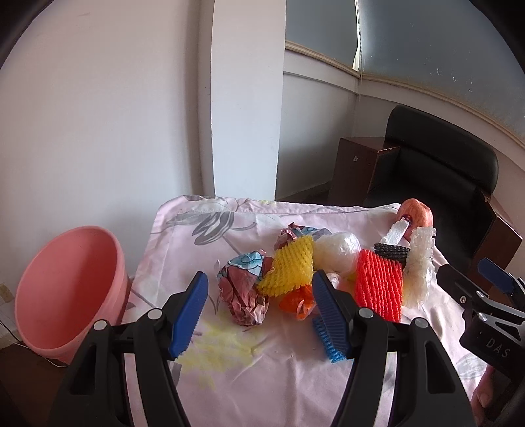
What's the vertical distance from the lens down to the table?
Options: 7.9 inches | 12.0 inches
7.9 inches
